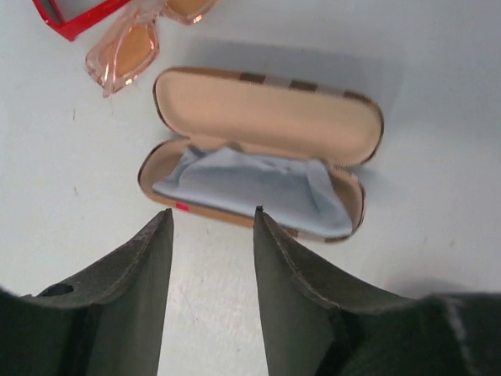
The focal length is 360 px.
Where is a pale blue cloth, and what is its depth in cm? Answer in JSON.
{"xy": [226, 179], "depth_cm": 26.4}
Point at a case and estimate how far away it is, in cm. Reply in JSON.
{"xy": [263, 115], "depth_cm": 25.0}
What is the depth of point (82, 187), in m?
0.33
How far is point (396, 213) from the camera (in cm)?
25.5
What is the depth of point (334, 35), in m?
0.26
